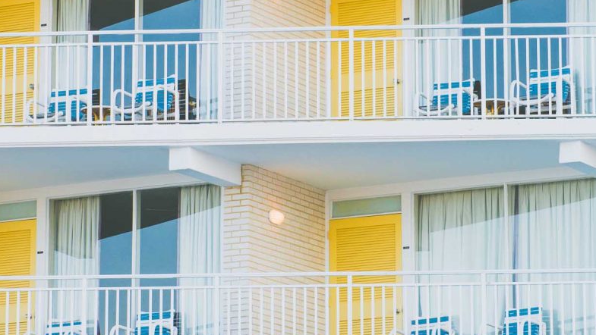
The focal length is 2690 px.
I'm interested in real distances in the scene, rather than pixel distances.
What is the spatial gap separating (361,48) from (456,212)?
2.00 meters

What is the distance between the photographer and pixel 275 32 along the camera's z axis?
27.8m

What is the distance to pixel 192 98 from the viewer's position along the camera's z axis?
27.7 metres

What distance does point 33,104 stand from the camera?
28408mm

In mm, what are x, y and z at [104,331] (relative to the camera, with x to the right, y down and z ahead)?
(-1989, 1689, 27664)

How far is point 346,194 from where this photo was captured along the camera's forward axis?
1116 inches

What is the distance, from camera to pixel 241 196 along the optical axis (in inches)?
1077

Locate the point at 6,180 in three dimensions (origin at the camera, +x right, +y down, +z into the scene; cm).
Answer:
(-307, 14, 2838)

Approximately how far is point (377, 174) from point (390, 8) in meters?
1.97

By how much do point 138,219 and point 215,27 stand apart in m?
2.17

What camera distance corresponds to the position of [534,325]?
26.5 meters

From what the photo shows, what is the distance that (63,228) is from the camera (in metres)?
28.7

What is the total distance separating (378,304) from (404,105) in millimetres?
2124

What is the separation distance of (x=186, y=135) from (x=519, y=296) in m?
3.71

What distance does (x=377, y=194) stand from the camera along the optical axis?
92.4 ft

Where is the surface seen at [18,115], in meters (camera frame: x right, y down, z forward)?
(-2.98, -0.55, 28.71)

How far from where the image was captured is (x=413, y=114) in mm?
27761

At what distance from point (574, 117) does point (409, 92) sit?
2206 millimetres
